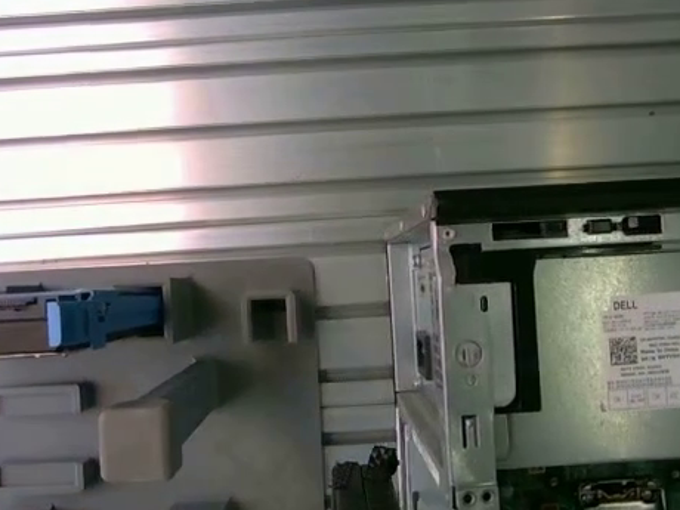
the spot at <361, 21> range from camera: 378mm.
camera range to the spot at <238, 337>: 363mm.
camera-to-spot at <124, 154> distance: 372mm.
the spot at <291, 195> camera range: 373mm.
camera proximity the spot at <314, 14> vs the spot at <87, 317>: The spot at <87, 317>.
